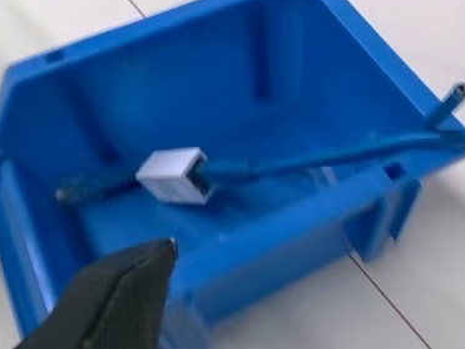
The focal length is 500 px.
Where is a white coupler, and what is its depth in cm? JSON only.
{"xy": [173, 176], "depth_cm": 23.3}
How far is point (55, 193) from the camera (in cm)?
24.9
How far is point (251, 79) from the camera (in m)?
0.262
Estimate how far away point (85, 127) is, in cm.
23.8
